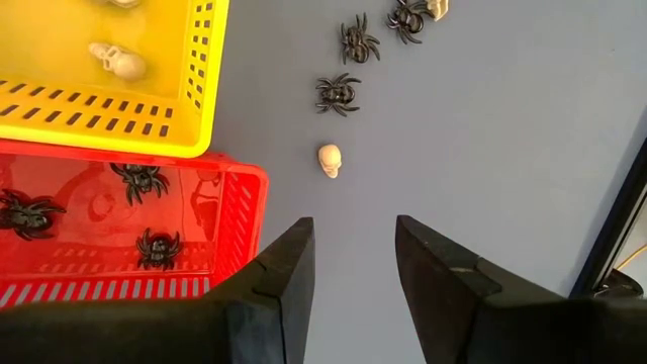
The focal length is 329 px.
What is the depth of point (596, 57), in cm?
28.1
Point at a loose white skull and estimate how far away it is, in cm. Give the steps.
Position in the image: (329, 159)
Edges: (329, 144), (329, 177)
Apparent span = 177 - 144 = 33 px
Physical span ≈ 2.4 cm
Depth = focal length · physical span / apparent span = 329 · 2.4 / 33 = 23.9 cm
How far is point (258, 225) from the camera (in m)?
0.170
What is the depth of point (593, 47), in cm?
27.6
